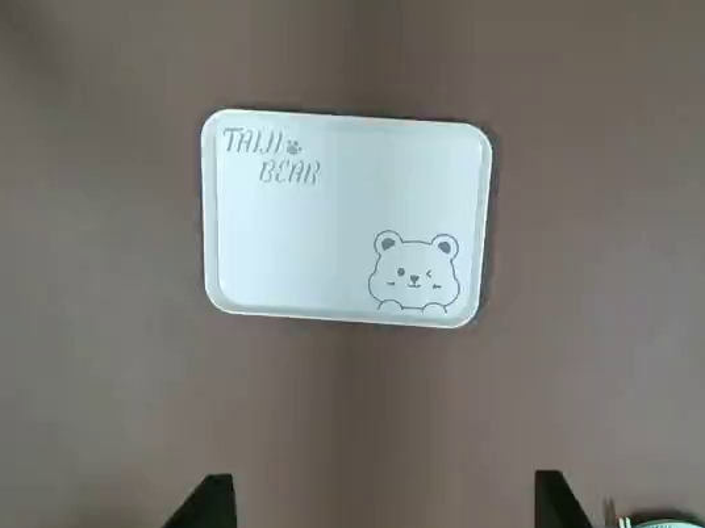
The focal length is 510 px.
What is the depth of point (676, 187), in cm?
54.5
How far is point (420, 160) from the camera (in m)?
0.546
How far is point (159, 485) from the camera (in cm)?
63.9
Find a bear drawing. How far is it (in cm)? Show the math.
Location: (413, 277)
Edges: (376, 269), (456, 273)
Span in the image = sqrt((456 - 376)**2 + (273 - 269)**2) = 80 px
True span ~ 9.0 cm
Depth = focal length * true span / span in the image = 510 * 9.0 / 80 = 57.4 cm
